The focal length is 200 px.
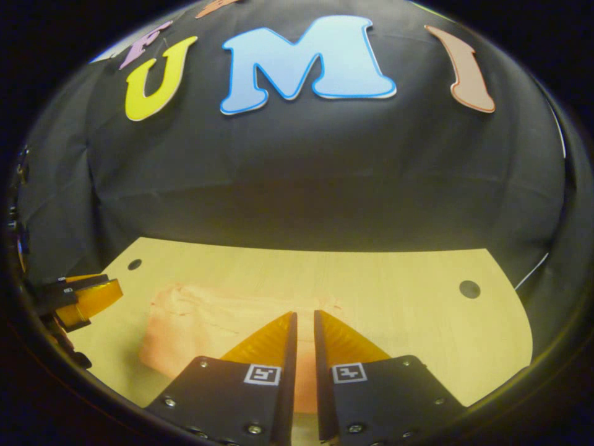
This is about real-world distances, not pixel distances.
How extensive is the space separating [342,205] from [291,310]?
238 millimetres

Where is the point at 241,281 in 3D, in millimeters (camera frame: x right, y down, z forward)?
(-113, 132, 370)

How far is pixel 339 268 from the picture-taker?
0.386 m

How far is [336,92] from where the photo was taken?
0.276 m

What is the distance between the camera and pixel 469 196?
1.000 feet

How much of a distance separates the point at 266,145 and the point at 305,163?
8.6cm

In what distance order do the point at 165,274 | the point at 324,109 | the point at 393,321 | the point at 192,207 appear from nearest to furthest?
the point at 393,321 < the point at 324,109 < the point at 165,274 < the point at 192,207

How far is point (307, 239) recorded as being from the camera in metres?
0.432

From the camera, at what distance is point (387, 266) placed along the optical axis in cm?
37.0

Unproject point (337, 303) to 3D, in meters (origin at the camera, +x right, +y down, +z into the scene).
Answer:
(0.067, 0.152, 0.303)

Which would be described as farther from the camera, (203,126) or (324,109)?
(203,126)

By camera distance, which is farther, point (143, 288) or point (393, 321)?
point (143, 288)

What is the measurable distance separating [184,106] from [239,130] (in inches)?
7.59

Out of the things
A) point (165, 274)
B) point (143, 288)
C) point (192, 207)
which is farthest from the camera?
point (192, 207)

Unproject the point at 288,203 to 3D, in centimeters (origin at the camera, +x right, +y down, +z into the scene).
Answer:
(-1.7, -4.5, 39.7)

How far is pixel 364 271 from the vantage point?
1.217ft

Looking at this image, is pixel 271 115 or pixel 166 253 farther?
pixel 166 253

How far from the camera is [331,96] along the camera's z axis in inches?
11.08

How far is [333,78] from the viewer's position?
10.32 inches

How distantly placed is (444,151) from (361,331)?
1.283ft

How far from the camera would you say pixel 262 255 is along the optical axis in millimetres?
449

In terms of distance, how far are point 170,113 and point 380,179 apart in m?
0.529

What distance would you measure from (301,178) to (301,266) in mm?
202
